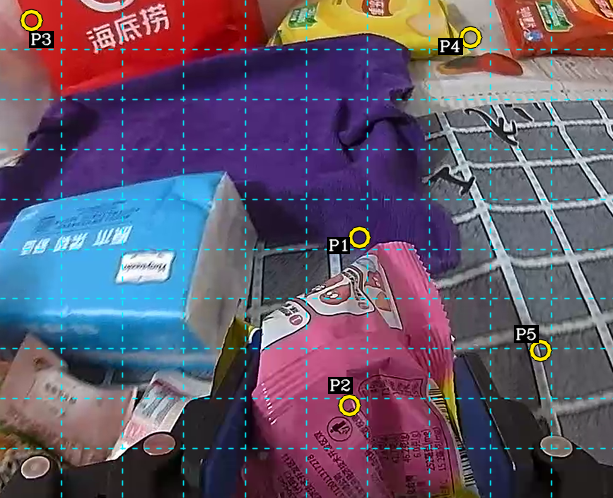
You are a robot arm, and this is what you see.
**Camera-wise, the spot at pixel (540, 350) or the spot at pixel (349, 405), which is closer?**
The spot at pixel (349, 405)

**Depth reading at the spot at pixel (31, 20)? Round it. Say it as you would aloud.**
Thirty-four centimetres

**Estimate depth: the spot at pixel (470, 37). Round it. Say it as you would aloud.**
Forty centimetres

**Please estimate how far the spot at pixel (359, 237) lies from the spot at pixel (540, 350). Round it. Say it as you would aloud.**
Eleven centimetres

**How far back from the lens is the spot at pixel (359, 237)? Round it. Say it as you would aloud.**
Twenty-three centimetres

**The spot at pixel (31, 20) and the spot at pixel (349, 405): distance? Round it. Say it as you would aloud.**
Forty-eight centimetres

